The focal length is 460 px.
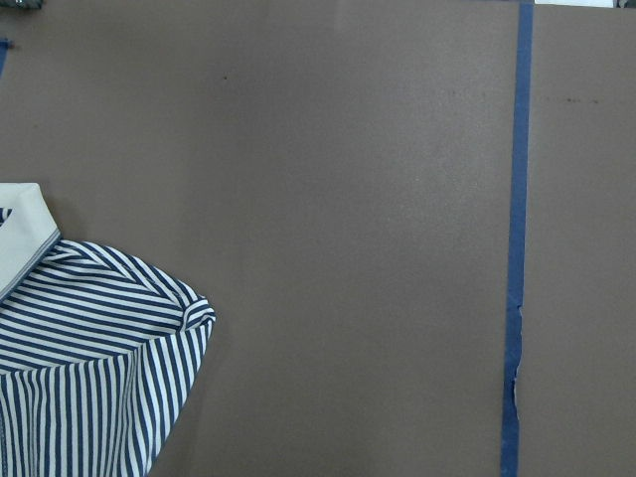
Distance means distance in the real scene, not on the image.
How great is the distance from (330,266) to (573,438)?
177 millimetres

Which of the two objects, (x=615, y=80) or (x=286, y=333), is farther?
(x=615, y=80)

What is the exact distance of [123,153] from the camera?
338 millimetres

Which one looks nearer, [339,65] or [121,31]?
[339,65]

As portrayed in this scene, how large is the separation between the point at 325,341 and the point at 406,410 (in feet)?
0.212

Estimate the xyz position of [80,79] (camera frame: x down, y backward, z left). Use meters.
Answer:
(-0.123, -0.356, 0.185)

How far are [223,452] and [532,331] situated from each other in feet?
0.676

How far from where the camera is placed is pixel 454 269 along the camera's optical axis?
0.298 meters

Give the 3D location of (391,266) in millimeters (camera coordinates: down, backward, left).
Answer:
(20, -302, -47)

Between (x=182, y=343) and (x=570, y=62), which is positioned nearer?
(x=182, y=343)

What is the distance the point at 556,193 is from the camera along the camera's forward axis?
1.000 feet

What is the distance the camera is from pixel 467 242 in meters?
0.302

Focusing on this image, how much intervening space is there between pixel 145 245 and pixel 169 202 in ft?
0.114

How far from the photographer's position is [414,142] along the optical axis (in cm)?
32.1

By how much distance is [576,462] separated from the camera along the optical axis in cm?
26.6

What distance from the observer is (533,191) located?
306mm

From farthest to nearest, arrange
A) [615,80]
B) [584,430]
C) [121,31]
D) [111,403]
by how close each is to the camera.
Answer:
[121,31] > [615,80] > [111,403] > [584,430]

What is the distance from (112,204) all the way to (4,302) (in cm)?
9.9

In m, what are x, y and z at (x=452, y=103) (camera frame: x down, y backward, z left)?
(-0.094, -0.326, -0.095)

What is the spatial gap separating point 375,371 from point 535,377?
9.6 cm

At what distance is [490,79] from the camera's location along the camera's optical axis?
328mm

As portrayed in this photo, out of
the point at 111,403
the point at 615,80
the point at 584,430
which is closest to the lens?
the point at 584,430

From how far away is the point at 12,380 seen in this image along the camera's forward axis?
30.2 centimetres
